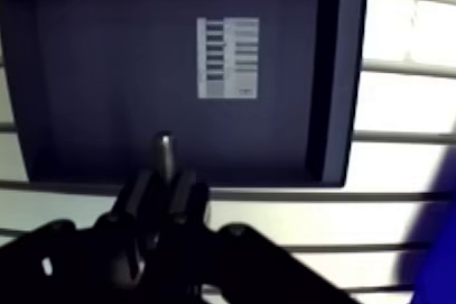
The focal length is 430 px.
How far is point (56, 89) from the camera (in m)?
0.26
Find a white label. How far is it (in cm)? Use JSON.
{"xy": [228, 35], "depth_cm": 24.5}
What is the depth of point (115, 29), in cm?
24.2
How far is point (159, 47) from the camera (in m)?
0.25
